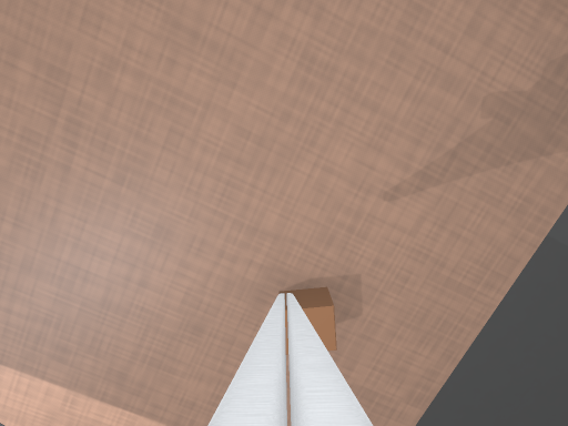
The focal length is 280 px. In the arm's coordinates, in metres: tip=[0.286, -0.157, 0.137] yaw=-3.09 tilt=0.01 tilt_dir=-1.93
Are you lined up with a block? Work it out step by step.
Block: at (316, 314)
Where the gripper would land: (283, 244)
Error right in the image ≈ 0.019 m
Error up in the image ≈ -0.039 m
Image right, in the arm's axes = (cos(yaw), sin(yaw)) = (cos(-3.09), sin(-3.09)) = (-0.999, -0.052)
Image up, in the arm's axes = (-sin(yaw), cos(yaw)) = (0.052, -0.999)
Move = error right × image right + error up × image up = 0.019 × (-0.999, -0.052) + (-0.039) × (0.052, -0.999) = (-0.021, 0.038) m
New position = tip + move = (0.286, -0.157) + (-0.021, 0.038) = (0.265, -0.119) m
Length of the move = √((-0.021)² + 0.038²) = 0.043 m
Lined up (within 0.02 m)? 0.043 ≥ 0.02, so no
